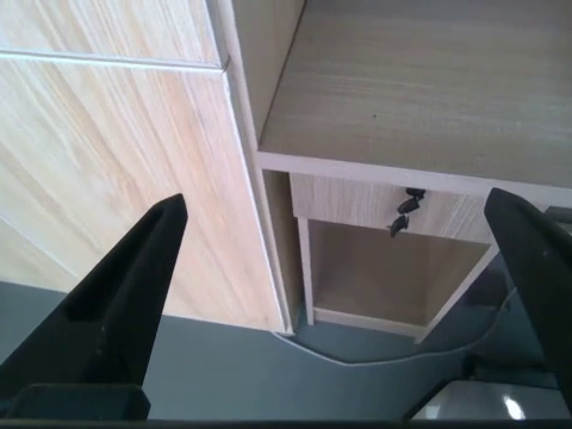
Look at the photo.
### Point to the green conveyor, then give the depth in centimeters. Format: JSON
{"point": null, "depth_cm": null}

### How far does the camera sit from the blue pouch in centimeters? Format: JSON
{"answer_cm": null}

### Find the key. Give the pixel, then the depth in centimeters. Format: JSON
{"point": [403, 219], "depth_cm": 42.8}

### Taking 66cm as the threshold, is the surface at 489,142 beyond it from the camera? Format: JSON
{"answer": false}

